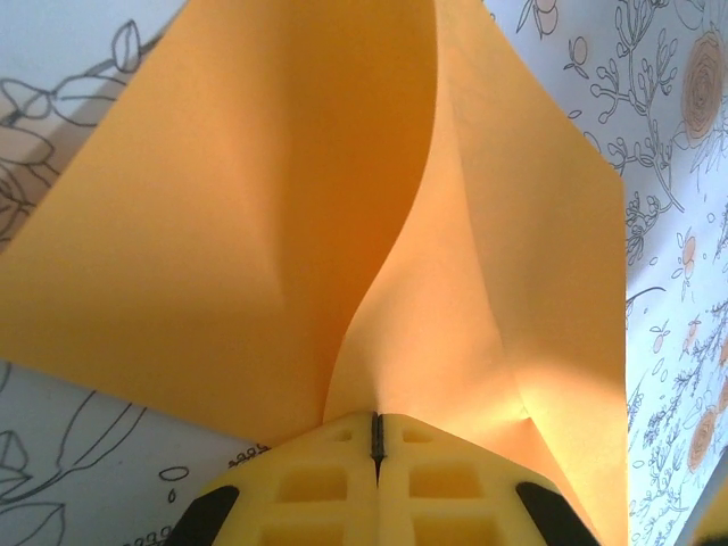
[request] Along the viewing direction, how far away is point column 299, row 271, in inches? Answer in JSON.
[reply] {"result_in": 3.0}
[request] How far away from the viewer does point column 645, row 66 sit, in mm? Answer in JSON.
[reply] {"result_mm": 138}
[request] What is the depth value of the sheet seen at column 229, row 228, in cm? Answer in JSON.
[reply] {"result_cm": 6.8}
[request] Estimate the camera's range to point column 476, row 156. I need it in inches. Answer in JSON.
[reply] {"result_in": 3.9}
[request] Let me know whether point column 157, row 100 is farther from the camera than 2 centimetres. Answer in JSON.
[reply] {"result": true}
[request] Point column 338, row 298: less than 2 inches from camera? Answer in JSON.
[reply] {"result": false}
